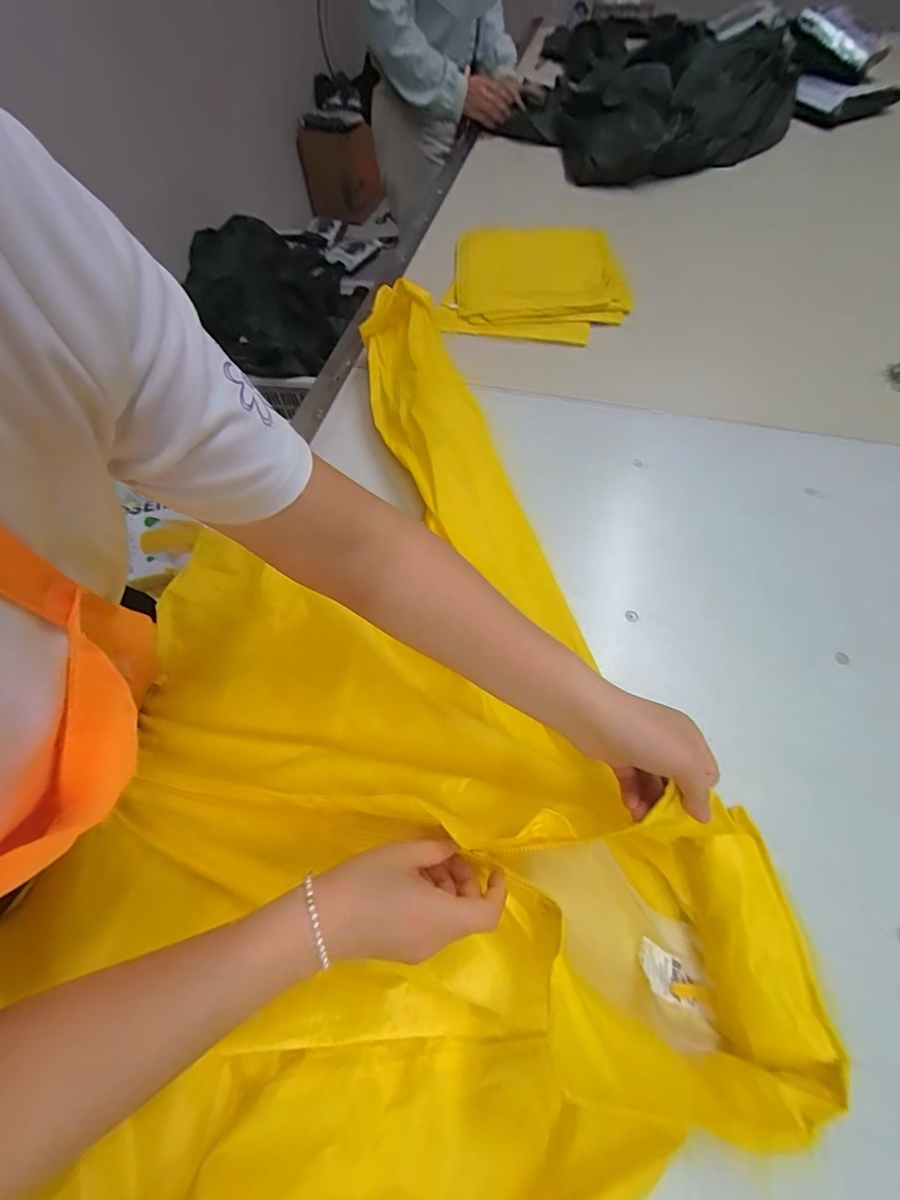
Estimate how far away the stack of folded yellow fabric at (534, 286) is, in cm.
82.6
